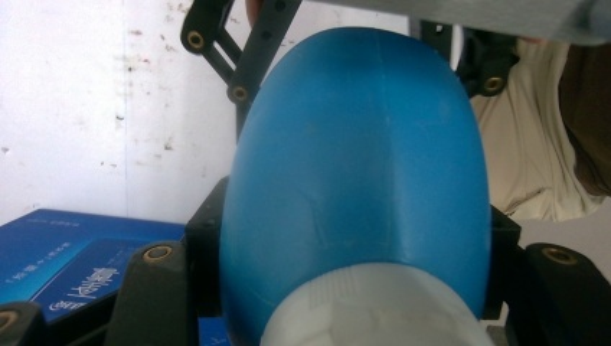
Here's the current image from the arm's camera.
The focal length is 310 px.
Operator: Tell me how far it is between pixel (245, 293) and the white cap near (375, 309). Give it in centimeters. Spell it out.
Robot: Three centimetres.
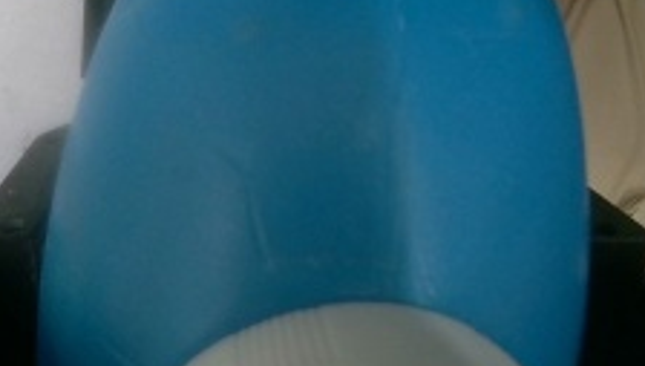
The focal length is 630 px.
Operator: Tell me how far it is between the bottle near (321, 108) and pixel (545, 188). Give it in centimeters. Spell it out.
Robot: Three centimetres.
